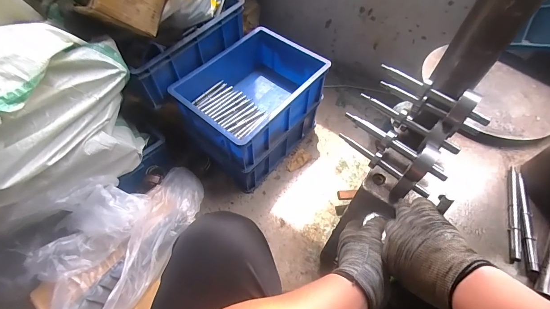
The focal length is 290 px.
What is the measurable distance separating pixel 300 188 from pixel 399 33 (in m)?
0.668

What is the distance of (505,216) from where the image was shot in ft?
1.467

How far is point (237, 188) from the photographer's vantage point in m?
0.942

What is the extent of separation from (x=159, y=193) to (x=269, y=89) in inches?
19.33

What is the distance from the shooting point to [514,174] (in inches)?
18.87

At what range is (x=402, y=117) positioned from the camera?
43.7cm

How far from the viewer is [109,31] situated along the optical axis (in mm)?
660

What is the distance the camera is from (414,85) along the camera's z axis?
42.2cm

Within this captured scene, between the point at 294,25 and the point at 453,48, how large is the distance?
93.3 centimetres

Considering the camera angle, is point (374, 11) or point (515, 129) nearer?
point (515, 129)

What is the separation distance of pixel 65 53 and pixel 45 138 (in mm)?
171

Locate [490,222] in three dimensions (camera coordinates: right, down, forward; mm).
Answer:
(333, 105, 446)

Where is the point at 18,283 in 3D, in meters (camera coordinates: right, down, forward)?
(-0.620, 0.313, 0.710)

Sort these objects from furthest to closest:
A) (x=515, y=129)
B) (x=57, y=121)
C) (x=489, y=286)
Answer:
1. (x=57, y=121)
2. (x=515, y=129)
3. (x=489, y=286)

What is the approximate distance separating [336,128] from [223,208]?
50.8 centimetres

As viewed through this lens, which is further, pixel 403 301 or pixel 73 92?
pixel 403 301

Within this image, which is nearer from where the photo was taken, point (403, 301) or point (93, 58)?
point (93, 58)

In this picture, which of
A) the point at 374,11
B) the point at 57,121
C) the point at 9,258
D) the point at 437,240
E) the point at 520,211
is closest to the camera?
the point at 437,240

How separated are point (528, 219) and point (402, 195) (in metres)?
0.187

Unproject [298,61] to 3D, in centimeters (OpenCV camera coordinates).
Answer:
(7.5, -30.0, 93.0)

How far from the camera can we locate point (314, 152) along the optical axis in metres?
1.024

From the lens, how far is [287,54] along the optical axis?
3.100 ft

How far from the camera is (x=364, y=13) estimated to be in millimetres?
1069
